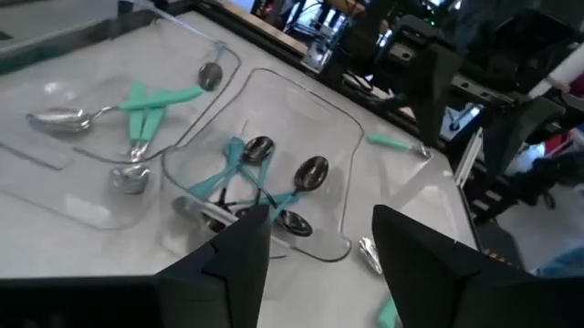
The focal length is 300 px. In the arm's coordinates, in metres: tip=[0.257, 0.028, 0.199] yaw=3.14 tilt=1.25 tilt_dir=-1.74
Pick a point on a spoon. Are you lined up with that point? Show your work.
Spoon: at (66, 119)
Spot straight below the gripper: below the image
Gap right in the image ~ -0.192 m
Gap up in the image ~ 0.194 m
Image right, in the arm's axes = (cos(yaw), sin(yaw)) = (cos(3.14), sin(3.14)) = (-1.000, 0.002)
Image up, in the arm's axes = (-sin(yaw), cos(yaw)) = (-0.002, -1.000)
Move = gap right * image right + gap up * image up = -0.192 * (-1.000, 0.002) + 0.194 * (-0.002, -1.000) = (0.192, -0.194) m
New position = tip + move = (0.257, 0.028) + (0.192, -0.194) = (0.449, -0.166) m
Distance to move = sqrt(0.192**2 + (-0.194)**2) = 0.273 m
Lined up (within 0.02 m)? 0.273 >= 0.02, so no
